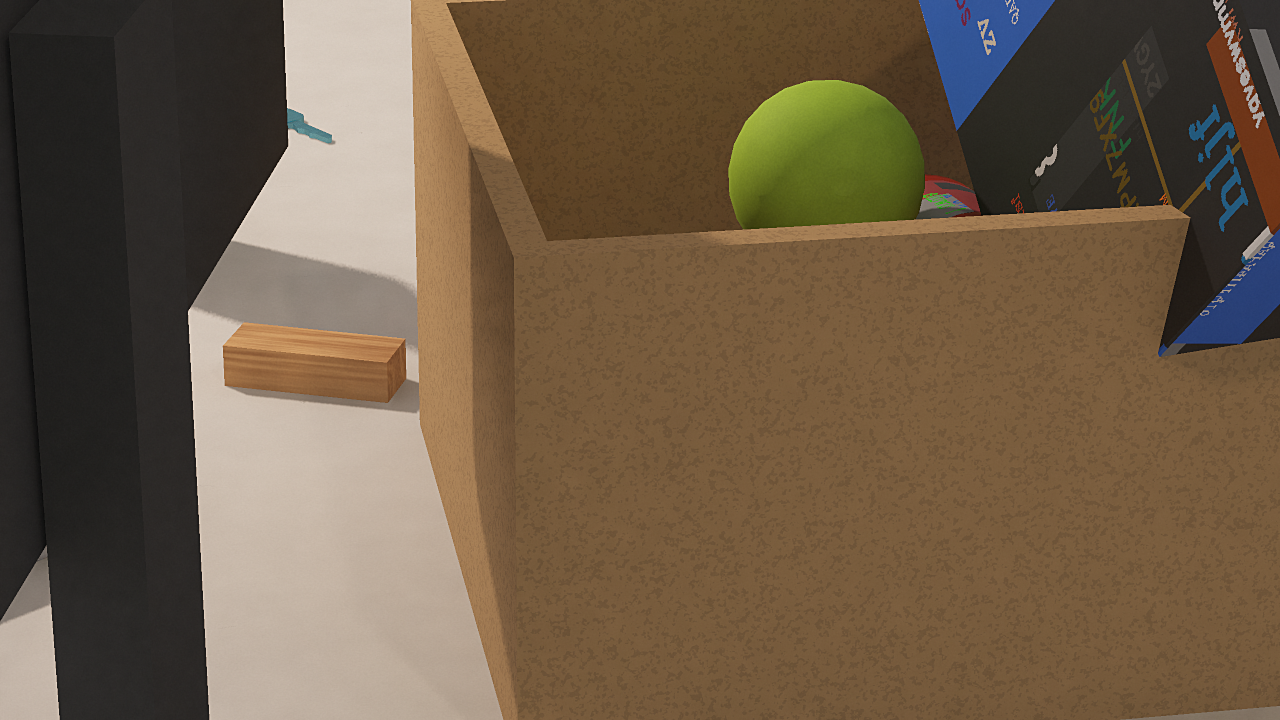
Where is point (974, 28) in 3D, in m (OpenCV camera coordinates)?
(0.112, -0.111, 1.063)

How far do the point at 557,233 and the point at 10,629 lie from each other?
25.5 centimetres

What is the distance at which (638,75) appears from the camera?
1.16 metres

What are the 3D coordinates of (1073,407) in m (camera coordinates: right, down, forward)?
(0.131, 0.014, 0.961)

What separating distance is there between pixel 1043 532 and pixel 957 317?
0.08 meters

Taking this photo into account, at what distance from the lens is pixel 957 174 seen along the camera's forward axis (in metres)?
1.20

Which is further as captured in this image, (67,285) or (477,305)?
(477,305)

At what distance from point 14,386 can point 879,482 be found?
0.981 ft

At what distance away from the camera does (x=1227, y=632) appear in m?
1.00

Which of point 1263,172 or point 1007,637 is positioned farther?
point 1007,637

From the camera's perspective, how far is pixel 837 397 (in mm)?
945

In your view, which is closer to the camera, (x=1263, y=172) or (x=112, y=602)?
(x=112, y=602)

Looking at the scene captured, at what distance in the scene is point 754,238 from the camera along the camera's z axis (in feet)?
3.03

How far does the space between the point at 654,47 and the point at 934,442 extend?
256 millimetres

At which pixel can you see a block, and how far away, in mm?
[315,362], 1229 mm

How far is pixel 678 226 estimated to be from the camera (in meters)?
1.19

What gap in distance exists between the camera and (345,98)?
156.3cm

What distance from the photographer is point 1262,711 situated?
39.92 inches
